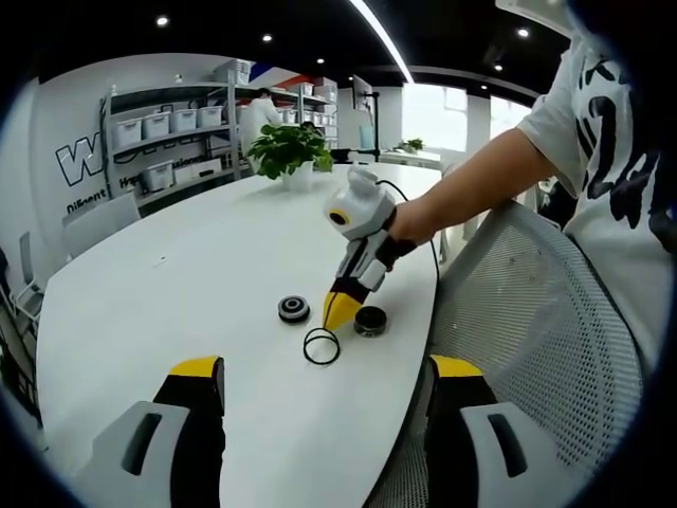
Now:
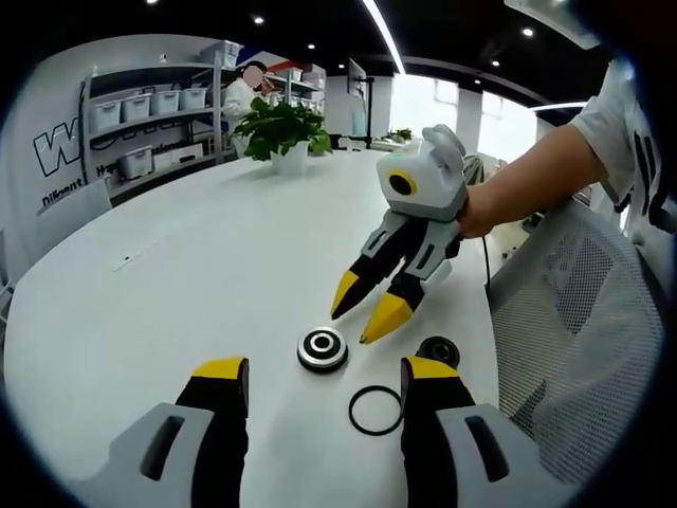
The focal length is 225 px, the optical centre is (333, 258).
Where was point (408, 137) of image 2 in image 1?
[419, 147]
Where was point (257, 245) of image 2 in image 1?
[263, 249]
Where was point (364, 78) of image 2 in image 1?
[370, 93]
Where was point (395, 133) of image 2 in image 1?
[406, 144]
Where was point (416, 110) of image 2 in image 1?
[427, 119]
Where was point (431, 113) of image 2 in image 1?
[441, 121]
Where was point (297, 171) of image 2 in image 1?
[304, 188]
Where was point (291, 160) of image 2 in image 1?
[298, 178]
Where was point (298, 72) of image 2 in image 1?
[310, 87]
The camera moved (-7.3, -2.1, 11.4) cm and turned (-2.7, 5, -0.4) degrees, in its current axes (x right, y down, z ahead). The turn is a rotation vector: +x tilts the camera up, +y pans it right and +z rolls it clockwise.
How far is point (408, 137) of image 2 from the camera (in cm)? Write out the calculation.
Match in image 1: (419, 147)
Lens distortion: too large to triangulate
Depth ≈ 358.0 cm
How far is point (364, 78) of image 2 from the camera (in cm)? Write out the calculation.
Match in image 1: (370, 93)
Lens distortion: too large to triangulate
Depth ≈ 167.7 cm
